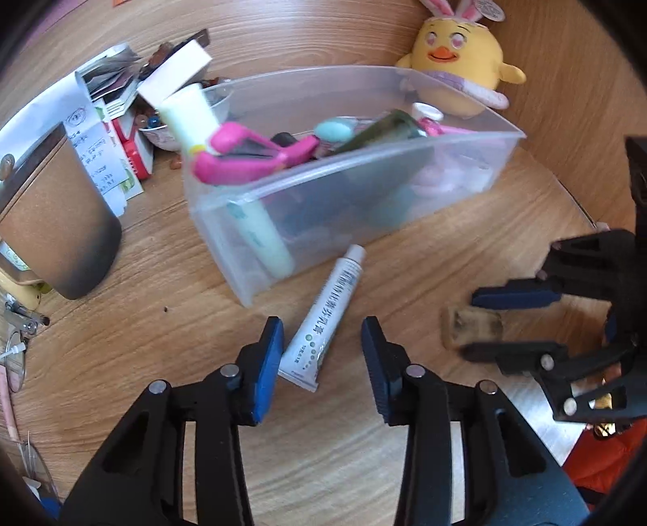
What depth would a depth sensor at the camera report for point (268, 203)?
A. 0.08 meters
B. 0.18 meters
A. 0.08 meters
Checking: how far is point (491, 173) from my camera right now?
A. 0.12 meters
B. 0.26 meters
C. 0.18 meters
D. 0.08 meters
C. 0.18 meters
How far back from the lens is point (127, 176)?
A. 0.17 meters
B. 0.60 meters
C. 0.32 meters
A. 0.17 meters
Kindly provide the distance between point (472, 278) and point (318, 370).
A. 0.03 meters
B. 0.06 meters
C. 0.12 meters
C. 0.12 meters
At what distance from the camera does point (472, 278) appear?
A. 0.07 meters
B. 0.15 meters
C. 0.30 meters
D. 0.04 meters
B. 0.15 meters
